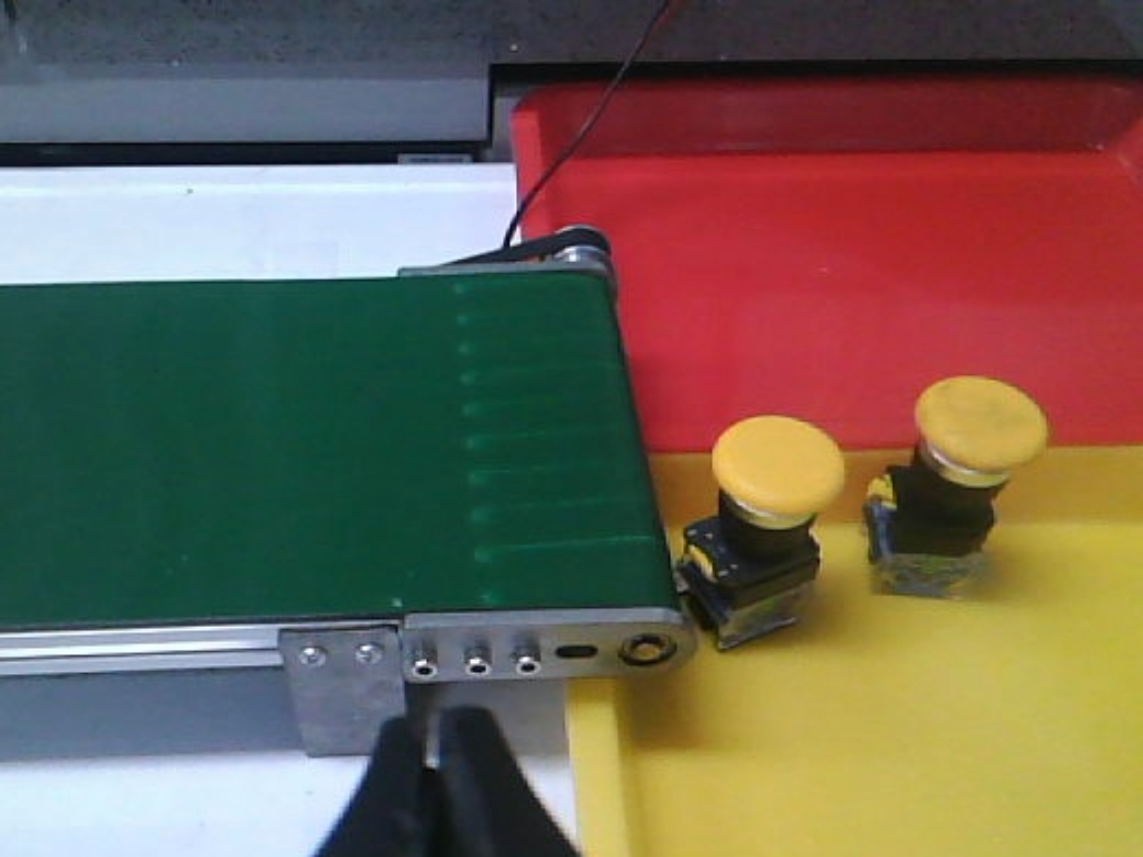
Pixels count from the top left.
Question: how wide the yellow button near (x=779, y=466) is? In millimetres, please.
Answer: The yellow button near (x=779, y=466): about 36 millimetres.

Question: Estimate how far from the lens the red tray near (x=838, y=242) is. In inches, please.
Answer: Roughly 20.1 inches.

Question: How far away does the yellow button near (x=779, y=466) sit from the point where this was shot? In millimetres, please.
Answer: Close to 315 millimetres.

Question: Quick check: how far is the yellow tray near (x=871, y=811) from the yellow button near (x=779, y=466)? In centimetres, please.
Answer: Looks like 10.8 centimetres.

